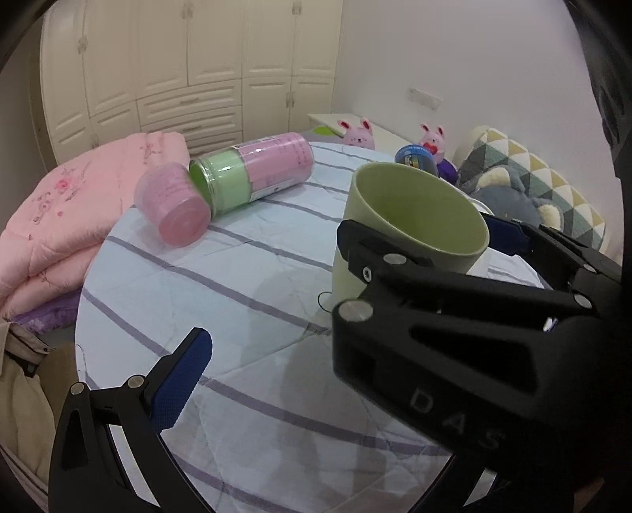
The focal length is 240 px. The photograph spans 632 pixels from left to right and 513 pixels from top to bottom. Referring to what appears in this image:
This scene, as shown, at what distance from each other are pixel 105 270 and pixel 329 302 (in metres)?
0.223

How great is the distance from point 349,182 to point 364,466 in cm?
31.5

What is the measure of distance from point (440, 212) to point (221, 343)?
17.1 cm

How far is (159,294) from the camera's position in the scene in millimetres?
172

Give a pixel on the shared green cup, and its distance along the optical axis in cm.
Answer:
(415, 221), 15.5 cm

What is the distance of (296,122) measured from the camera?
5.999ft

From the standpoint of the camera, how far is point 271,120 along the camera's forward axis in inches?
67.80

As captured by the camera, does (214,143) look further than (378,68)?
Yes

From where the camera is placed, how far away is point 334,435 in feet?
0.384

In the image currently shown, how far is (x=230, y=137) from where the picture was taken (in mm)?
1666

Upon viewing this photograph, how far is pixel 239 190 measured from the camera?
22.8 cm

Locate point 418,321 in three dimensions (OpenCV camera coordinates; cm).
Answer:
(2.3, 1.3, 4.7)

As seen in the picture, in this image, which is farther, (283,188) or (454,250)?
(283,188)

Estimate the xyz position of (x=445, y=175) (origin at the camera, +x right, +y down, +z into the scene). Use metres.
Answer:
(0.515, -0.327, 0.791)

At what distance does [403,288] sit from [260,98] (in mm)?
1989

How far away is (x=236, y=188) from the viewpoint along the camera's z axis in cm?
22.5

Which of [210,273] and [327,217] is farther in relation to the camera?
[327,217]

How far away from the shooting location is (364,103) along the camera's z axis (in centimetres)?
149.6
